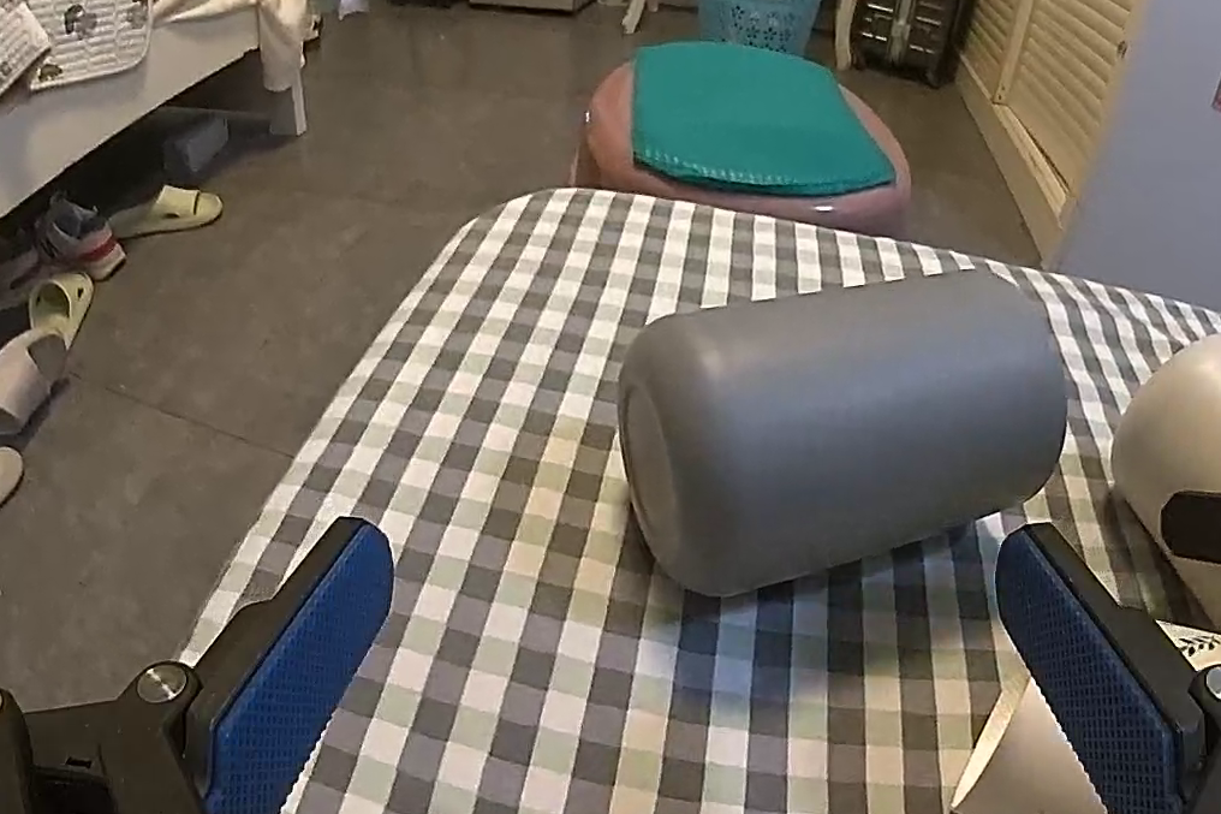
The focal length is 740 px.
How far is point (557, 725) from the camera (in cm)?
14.5
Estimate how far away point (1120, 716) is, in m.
0.067
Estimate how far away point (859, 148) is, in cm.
52.8
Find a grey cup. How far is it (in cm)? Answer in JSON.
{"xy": [838, 425], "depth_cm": 15.1}
